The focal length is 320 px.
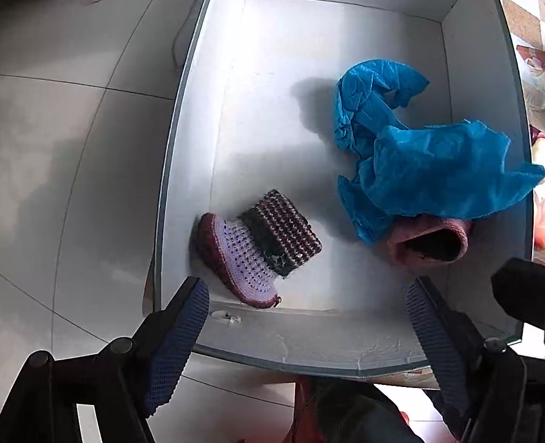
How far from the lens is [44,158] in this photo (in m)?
0.84

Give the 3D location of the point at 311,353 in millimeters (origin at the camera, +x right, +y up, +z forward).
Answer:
(19, -70, 156)

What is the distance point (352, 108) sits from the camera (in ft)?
0.69

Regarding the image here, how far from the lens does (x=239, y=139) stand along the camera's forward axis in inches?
9.38

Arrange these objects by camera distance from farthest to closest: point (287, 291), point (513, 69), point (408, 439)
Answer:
point (408, 439)
point (287, 291)
point (513, 69)

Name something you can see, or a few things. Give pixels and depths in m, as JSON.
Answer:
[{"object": "pink knitted sock", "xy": [428, 247], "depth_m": 0.189}]

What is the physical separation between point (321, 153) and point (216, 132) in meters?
0.08

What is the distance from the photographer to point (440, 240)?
0.596ft

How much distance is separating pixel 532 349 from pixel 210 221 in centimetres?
32.2

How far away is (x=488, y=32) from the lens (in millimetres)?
161

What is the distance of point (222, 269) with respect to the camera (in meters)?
0.18

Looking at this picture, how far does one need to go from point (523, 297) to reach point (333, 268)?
17.0 cm

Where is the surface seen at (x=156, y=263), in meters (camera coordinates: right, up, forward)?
(-0.056, -0.020, 0.143)

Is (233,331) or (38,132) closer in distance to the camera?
(233,331)

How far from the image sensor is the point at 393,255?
21.1 cm

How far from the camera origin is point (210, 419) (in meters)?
0.80

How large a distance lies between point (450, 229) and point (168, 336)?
6.42 inches

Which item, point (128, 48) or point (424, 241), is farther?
point (128, 48)
